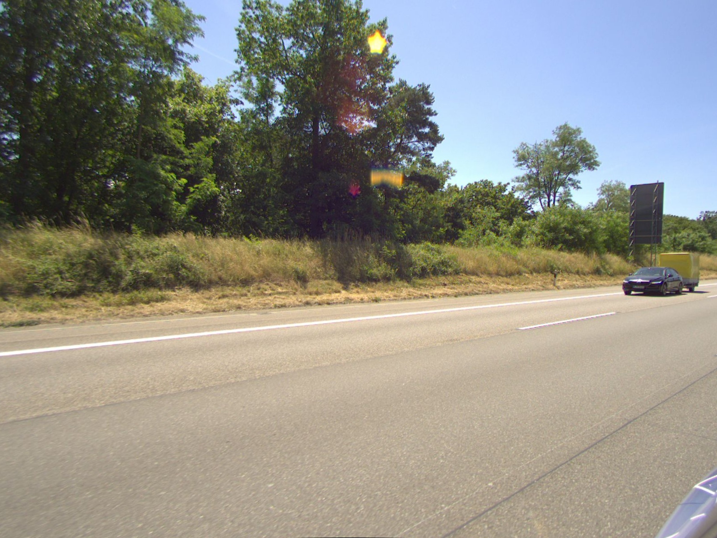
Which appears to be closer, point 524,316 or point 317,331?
point 317,331

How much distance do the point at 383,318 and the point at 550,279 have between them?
67.3ft

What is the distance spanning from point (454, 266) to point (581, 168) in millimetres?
38326

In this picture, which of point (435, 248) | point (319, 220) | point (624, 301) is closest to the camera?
point (624, 301)

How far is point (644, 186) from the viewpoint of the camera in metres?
46.0

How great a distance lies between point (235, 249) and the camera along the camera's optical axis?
57.5ft

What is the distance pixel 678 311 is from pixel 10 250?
65.4 ft

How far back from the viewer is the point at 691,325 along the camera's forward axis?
10900 millimetres

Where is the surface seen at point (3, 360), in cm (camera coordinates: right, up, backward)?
(-542, -134, -671)

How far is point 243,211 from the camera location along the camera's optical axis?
26.0 m

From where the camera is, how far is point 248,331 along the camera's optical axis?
31.1 feet

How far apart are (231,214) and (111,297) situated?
680 inches

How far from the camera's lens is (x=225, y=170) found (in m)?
24.4

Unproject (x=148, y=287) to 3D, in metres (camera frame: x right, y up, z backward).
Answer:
(-6.64, -0.55, -13.92)

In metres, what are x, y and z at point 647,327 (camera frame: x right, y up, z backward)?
(6.64, -1.29, -10.37)

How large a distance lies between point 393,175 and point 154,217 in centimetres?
1933

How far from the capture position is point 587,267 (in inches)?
1393

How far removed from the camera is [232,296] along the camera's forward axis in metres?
15.0

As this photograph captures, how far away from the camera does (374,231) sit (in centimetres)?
2542

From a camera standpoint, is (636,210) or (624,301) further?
(636,210)

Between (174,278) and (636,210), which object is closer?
(174,278)

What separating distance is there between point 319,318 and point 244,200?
18.4 metres

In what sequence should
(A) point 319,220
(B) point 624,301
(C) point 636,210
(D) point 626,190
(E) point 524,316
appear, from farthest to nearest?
(D) point 626,190, (C) point 636,210, (A) point 319,220, (B) point 624,301, (E) point 524,316
